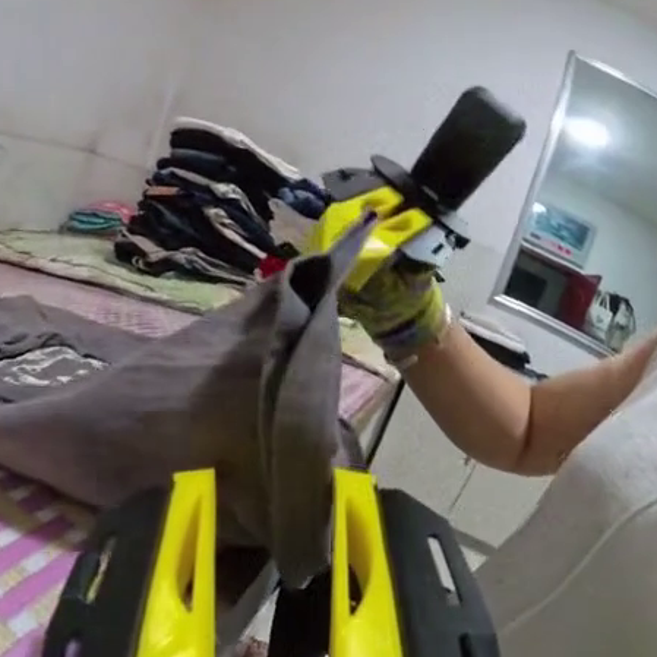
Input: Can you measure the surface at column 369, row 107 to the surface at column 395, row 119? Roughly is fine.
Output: Approximately 0.2 meters.
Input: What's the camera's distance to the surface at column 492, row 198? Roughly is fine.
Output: Approximately 2.3 meters.
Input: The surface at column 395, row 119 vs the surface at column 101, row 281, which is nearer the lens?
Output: The surface at column 101, row 281.
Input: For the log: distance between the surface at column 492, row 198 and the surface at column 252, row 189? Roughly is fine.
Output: Approximately 1.5 meters.
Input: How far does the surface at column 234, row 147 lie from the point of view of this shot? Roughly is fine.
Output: Approximately 1.3 meters.
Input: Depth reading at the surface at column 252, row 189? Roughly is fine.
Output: Approximately 1.5 meters.
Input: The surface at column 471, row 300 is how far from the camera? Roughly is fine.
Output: Approximately 2.4 meters.
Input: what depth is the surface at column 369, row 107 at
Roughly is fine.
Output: Approximately 2.5 meters.
